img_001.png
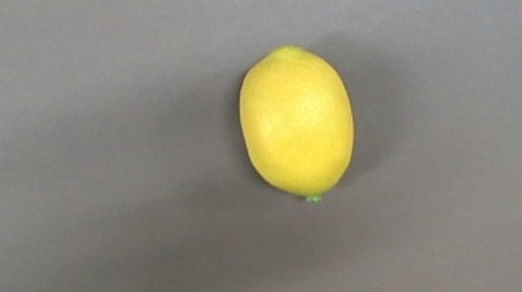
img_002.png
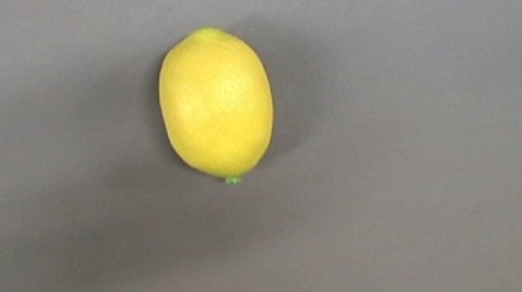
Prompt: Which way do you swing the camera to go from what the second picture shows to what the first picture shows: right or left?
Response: Left.

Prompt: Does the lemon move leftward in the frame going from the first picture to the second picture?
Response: Yes.

